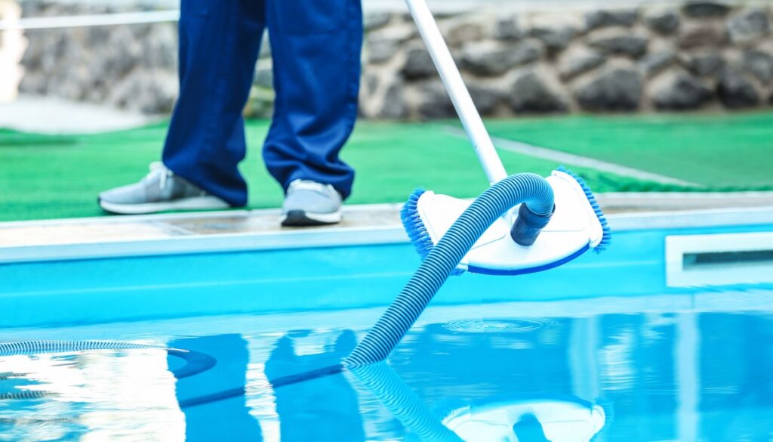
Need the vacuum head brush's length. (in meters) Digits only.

0.32

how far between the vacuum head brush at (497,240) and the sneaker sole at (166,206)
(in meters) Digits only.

1.05

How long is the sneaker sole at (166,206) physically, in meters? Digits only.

0.26

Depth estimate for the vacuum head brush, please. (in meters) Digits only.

2.83

